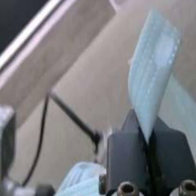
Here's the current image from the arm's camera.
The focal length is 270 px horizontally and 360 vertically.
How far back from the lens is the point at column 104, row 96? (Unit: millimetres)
1563 mm.

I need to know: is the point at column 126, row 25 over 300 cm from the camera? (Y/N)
N.

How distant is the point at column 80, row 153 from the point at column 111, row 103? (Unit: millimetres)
280 mm.

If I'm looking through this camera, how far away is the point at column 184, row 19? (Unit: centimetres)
150.4 cm.

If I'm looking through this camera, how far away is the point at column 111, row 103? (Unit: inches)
57.2 in.

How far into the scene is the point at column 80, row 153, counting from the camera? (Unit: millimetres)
1324 mm.

